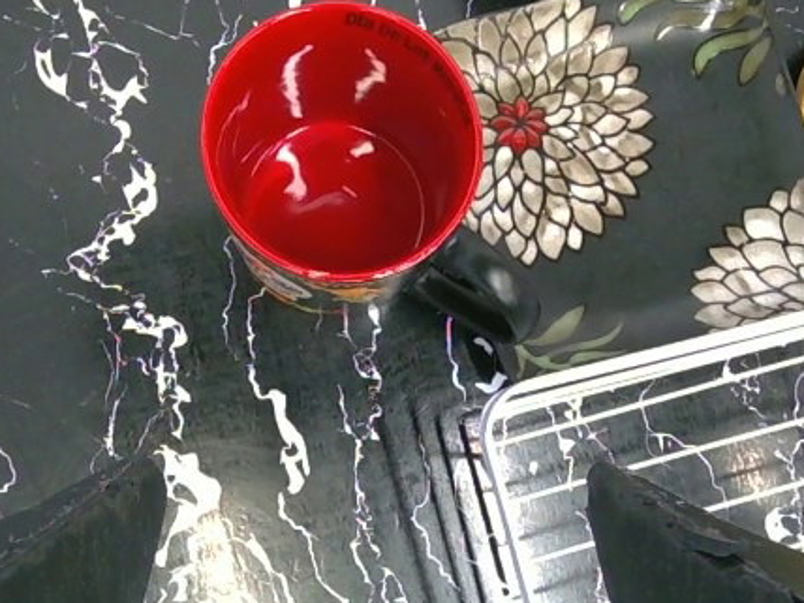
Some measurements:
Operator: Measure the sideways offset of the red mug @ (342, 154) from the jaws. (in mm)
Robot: left: 22mm
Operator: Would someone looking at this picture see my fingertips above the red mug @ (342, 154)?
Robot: no
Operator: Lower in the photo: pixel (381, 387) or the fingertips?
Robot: the fingertips
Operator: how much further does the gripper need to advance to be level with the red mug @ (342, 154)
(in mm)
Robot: ~240mm
